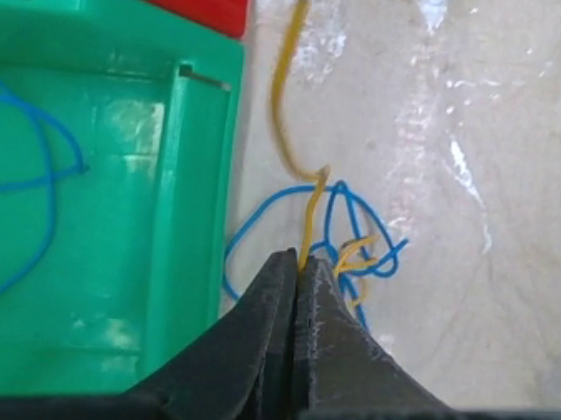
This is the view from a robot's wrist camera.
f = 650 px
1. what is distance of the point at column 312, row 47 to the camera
Approx. 9.7 inches.
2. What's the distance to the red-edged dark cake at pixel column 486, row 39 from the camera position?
I can't spot any red-edged dark cake.
